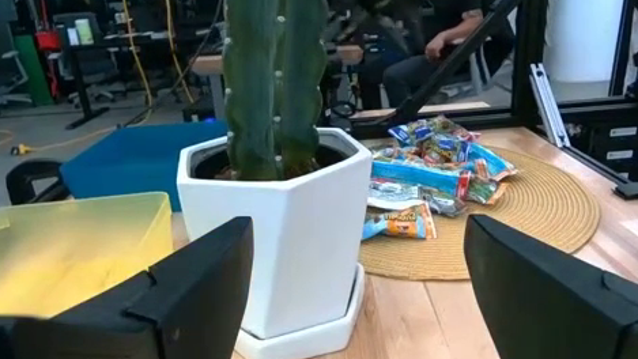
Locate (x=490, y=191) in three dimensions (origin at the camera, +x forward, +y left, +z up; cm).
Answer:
(52.6, -20.5, -1.4)

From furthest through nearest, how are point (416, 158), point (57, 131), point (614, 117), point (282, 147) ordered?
1. point (57, 131)
2. point (614, 117)
3. point (416, 158)
4. point (282, 147)

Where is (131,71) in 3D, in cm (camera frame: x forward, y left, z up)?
(460.5, 198.2, 114.4)

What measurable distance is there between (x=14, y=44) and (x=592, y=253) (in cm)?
532.6

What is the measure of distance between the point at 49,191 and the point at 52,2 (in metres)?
4.543

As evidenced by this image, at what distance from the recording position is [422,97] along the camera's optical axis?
760 mm

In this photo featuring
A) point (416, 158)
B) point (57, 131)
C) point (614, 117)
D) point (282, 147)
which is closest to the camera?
point (282, 147)

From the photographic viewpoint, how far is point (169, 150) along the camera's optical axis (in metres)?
0.717

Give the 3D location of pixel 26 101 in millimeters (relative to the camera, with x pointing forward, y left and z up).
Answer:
(4808, 3225, 864)

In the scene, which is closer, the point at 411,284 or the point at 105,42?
the point at 411,284

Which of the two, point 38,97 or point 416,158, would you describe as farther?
point 38,97

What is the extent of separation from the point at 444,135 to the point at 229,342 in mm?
619

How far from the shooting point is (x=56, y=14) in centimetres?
423.6

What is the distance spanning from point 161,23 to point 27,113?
188.9 centimetres

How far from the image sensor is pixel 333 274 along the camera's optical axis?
1.043 feet

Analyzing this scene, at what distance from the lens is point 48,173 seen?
653 millimetres

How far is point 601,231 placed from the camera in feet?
1.487

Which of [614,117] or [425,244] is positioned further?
[614,117]

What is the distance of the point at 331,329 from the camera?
0.327 meters

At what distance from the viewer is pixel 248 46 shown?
271 mm

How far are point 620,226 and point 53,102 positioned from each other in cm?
550.3

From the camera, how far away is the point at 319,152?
347 millimetres
